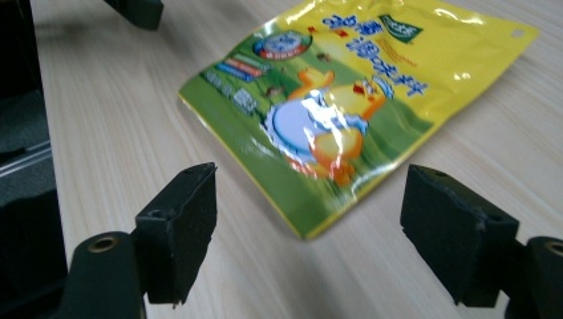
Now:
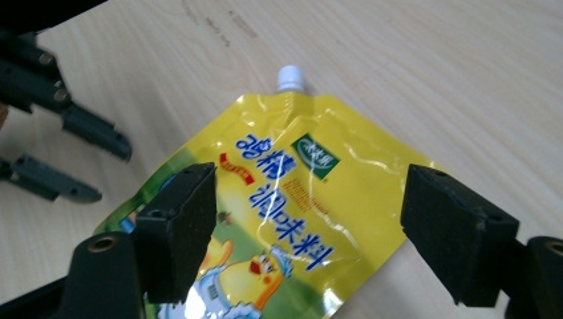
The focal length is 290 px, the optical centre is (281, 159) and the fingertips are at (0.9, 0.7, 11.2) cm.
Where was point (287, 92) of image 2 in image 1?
out of view
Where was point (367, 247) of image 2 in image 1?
[459, 86]
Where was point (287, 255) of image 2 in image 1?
[388, 83]
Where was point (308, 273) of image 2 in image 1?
[409, 98]
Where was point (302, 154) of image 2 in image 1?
[386, 26]
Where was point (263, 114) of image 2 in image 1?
[345, 3]
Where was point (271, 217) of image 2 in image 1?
[368, 58]
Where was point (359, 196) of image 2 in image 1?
[446, 53]
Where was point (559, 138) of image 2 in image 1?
out of view
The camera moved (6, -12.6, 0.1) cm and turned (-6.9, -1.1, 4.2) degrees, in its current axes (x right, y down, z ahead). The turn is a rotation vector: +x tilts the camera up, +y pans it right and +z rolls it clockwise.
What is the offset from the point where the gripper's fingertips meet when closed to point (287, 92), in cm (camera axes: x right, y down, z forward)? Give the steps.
In image 1: out of view, so can't triangulate
Depth by eye ≈ 21.5 cm
Right of the camera = (x − centre x) × depth ÷ focal length = (287 − 281) × 21.5 ÷ 290 = 0.4 cm
Down from the camera = (y − centre y) × depth ÷ focal length = (92 − 159) × 21.5 ÷ 290 = -5.0 cm
Offset = (right, down, depth) − fingertips = (0.4, -5.0, 21.5) − (0.9, 0.7, 11.2) = (-0.5, -5.7, 10.3) cm
Between the fingers? no
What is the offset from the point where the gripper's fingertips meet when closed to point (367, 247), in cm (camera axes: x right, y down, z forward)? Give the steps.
In image 1: (459, 86)
Lens distortion: small
Without the rotation = (459, 86) rotated by (6.9, 1.1, -4.2) degrees = (467, 32)
Parallax in y = 32 − 247 = -215 px
Pixels from centre = 32 − 159 = -127 px
Depth = (focal length × move down − pixels from centre × move ahead) ÷ parallax = (290 × (-12.6) − (-127) × 0.1) ÷ (-215) = (-3654 − (-12.7)) ÷ (-215) = -3641.3 ÷ (-215) = 16.9 cm
Right of the camera = (x − centre x) × depth ÷ focal length = (367 − 281) × 16.9 ÷ 290 = 5.0 cm
Down from the camera = (y − centre y) × depth ÷ focal length = (247 − 159) × 16.9 ÷ 290 = 5.1 cm
Offset = (right, down, depth) − fingertips = (5.0, 5.1, 16.9) − (0.9, 0.7, 11.2) = (4.1, 4.4, 5.7) cm
Between the fingers? no
